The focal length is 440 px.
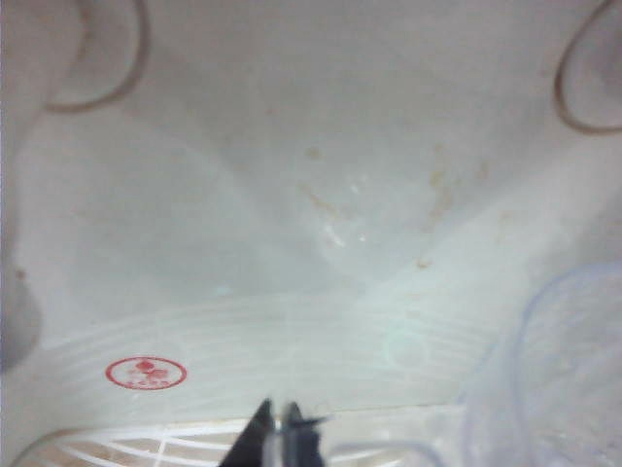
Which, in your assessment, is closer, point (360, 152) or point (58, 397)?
point (360, 152)

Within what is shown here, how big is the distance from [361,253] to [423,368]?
79 millimetres

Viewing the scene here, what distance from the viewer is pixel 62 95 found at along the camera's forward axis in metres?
0.07

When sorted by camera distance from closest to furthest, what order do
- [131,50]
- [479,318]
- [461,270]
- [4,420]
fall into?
[131,50]
[461,270]
[479,318]
[4,420]

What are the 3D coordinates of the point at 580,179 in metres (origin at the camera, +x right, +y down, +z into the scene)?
(0.060, -0.013, 0.101)

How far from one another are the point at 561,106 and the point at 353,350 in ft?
0.33

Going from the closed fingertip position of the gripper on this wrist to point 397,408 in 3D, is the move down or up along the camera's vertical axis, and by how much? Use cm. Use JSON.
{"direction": "down", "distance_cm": 3.8}

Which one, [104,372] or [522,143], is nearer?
[522,143]

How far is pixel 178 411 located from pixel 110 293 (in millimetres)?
84

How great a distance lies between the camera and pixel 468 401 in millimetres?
193

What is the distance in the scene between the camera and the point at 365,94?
0.261 feet

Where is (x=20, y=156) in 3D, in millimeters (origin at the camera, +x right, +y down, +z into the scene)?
(-56, -15, 83)

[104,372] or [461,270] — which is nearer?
[461,270]

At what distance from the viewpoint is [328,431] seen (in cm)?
19.2

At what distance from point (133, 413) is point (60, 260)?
98mm

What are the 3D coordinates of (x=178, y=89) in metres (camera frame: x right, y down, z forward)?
(-0.024, -0.025, 0.076)

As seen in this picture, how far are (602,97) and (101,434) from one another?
0.690ft

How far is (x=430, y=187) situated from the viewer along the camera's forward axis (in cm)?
9.9

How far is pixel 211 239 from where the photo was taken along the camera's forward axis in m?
0.10

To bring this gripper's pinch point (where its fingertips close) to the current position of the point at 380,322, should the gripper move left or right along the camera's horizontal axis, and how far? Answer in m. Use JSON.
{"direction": "right", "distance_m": 0.029}

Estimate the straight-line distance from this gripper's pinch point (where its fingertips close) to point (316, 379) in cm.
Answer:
7.7

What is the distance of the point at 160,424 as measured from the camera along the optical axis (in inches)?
7.43

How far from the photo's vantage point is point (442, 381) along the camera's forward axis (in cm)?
18.0

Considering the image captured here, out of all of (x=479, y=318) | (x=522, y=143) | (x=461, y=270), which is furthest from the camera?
(x=479, y=318)

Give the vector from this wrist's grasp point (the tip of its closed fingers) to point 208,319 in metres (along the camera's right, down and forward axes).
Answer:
(-0.024, -0.013, 0.036)

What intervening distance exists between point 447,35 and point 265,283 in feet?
0.24

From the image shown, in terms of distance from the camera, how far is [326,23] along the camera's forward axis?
0.07 metres
